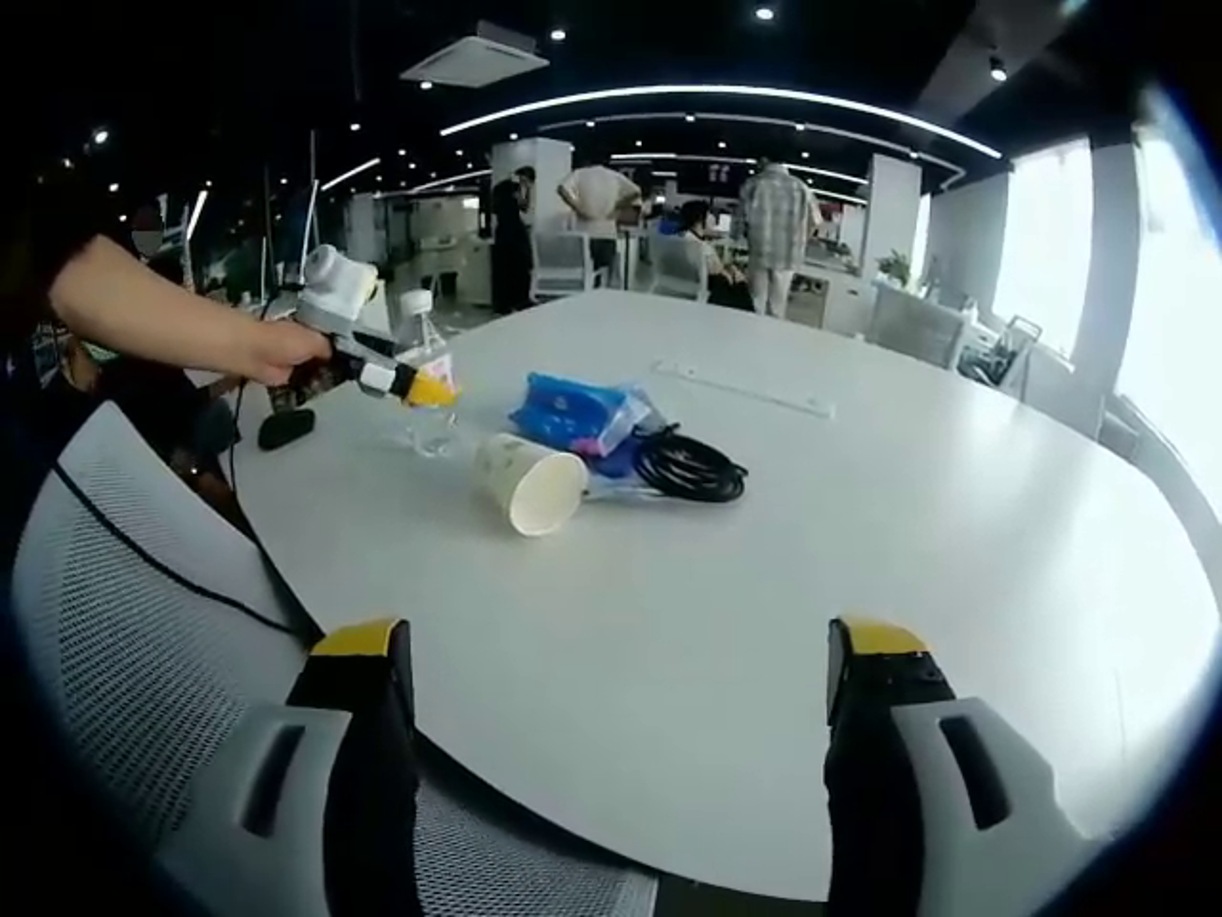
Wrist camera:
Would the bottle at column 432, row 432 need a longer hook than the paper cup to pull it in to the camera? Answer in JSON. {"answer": "yes"}
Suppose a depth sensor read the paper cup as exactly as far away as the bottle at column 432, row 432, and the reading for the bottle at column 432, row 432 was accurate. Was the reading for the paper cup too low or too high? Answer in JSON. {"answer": "too high"}
